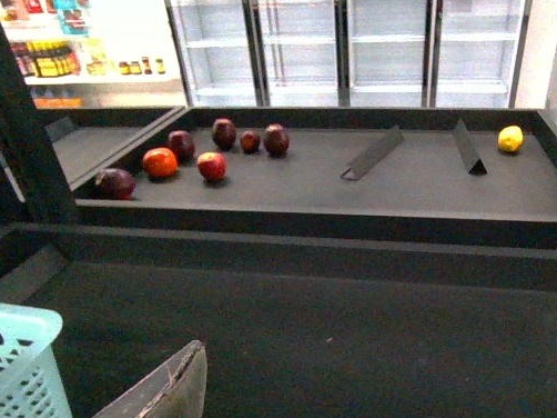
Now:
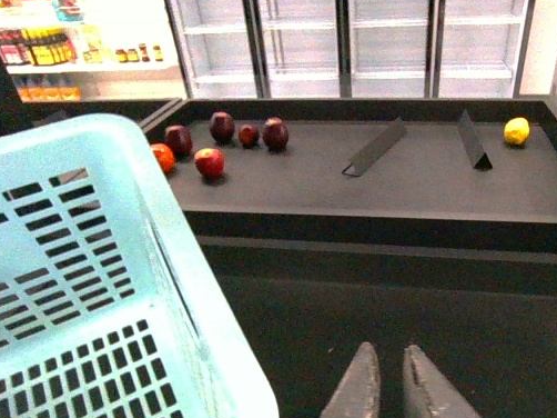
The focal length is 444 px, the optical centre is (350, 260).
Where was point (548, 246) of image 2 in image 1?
[540, 242]
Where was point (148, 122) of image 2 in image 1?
[152, 128]
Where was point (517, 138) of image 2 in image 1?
[511, 145]
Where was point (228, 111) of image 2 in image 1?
[229, 118]
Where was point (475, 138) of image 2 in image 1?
[470, 145]
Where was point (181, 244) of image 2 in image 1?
moved
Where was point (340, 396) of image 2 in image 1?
on the gripper
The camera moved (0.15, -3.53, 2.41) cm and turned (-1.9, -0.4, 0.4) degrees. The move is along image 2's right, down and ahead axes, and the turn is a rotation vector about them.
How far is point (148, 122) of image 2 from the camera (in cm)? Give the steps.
Same point in image 1: (152, 128)
Lens distortion: small
With the camera's turn undone = (152, 128) rotated by (1.9, 0.4, -0.4) degrees = (153, 114)
Disparity in y = 114 - 122 = -8 px, too small to triangulate
Estimated depth ≈ 129.3 cm
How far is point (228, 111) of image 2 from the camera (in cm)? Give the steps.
Same point in image 1: (229, 118)
Lens distortion: small
With the camera's turn undone = (229, 118) rotated by (1.9, 0.4, -0.4) degrees = (230, 103)
Disparity in y = 103 - 111 = -8 px, too small to triangulate
Estimated depth ≈ 148.3 cm
